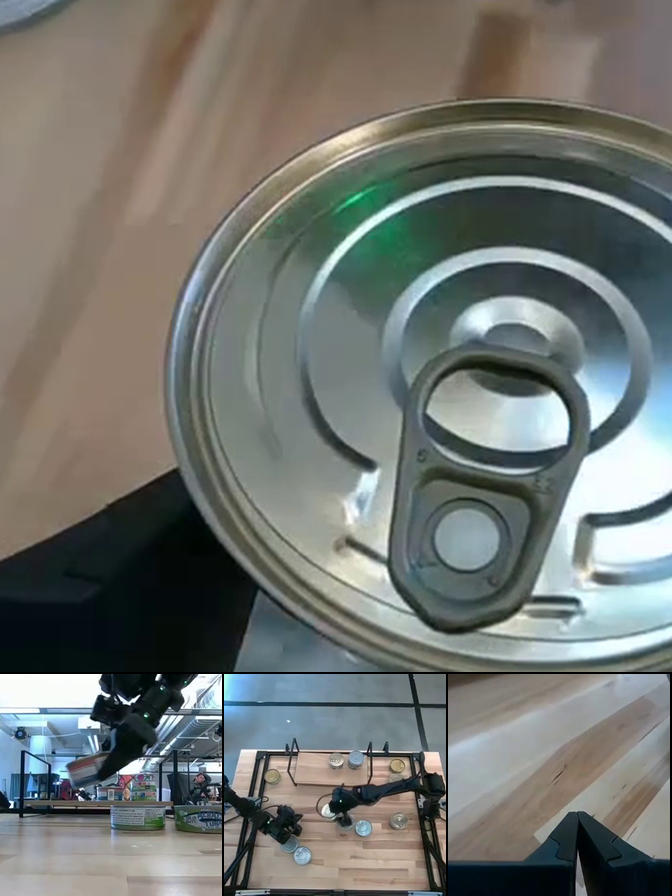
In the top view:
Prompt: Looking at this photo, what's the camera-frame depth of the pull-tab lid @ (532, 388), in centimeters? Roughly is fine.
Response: 8cm.

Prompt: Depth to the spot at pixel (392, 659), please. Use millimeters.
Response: 67mm.

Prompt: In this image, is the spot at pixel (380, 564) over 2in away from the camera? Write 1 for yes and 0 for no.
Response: 1

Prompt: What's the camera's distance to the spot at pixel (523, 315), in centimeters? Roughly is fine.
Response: 8cm.

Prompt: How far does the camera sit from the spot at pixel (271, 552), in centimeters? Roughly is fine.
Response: 7cm.

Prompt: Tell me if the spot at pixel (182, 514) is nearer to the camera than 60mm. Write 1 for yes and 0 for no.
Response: 0

